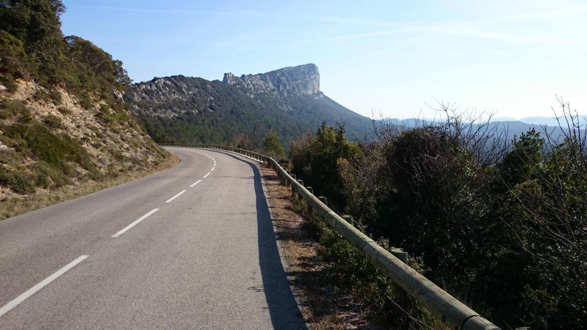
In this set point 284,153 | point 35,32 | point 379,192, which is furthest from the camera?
point 284,153

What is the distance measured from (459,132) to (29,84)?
2040 centimetres

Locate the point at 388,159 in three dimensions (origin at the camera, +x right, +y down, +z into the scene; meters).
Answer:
(2.76, -0.16, 10.26)

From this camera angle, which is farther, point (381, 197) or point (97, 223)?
point (381, 197)

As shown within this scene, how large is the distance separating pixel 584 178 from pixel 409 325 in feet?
9.19

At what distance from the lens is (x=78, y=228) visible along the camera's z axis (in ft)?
23.6

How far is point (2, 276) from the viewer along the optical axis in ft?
14.9

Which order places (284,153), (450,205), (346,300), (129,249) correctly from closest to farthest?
(346,300) → (129,249) → (450,205) → (284,153)

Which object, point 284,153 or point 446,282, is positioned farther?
point 284,153

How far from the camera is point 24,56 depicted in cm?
1897

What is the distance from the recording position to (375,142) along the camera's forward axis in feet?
40.9

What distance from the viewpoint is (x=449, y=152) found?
9430mm

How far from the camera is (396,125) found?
38.0ft

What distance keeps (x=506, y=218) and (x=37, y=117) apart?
64.4 feet

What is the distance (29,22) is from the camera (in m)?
20.0

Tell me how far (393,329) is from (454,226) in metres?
6.41

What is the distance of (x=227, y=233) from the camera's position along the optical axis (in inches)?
284

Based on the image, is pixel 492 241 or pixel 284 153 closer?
pixel 492 241

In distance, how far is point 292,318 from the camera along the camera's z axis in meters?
3.78

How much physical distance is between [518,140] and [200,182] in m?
12.6

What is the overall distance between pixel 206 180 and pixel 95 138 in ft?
26.3

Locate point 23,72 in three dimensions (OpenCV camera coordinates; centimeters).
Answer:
(-1378, -472, 1791)

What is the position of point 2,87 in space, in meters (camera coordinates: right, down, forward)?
(-13.52, -3.59, 16.30)
